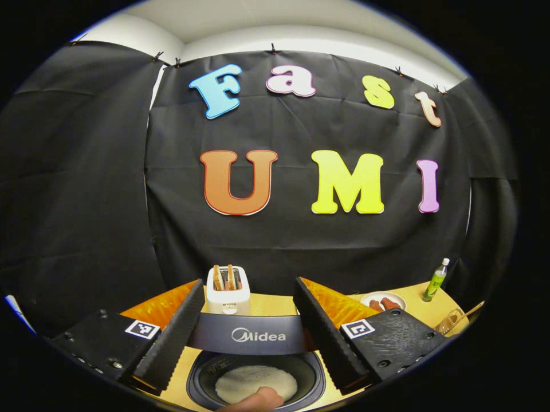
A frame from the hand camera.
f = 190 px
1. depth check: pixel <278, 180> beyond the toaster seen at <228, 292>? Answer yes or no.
yes
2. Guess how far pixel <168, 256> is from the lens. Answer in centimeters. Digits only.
73.4
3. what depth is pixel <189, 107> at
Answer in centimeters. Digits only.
67.5
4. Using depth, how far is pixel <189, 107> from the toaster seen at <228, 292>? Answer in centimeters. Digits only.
87.9
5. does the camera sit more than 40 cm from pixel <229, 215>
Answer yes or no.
yes
